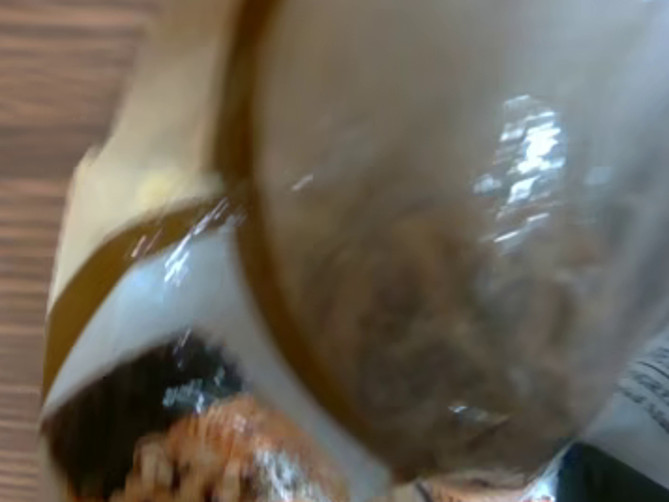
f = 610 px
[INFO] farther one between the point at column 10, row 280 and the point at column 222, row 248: The point at column 10, row 280
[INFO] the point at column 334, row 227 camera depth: 9 centimetres
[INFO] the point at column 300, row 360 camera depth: 9 centimetres
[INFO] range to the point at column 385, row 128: 9 centimetres
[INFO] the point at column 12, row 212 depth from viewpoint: 11 centimetres
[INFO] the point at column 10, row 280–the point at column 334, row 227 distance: 6 centimetres
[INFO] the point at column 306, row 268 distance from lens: 9 centimetres
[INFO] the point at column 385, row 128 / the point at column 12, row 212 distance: 7 centimetres
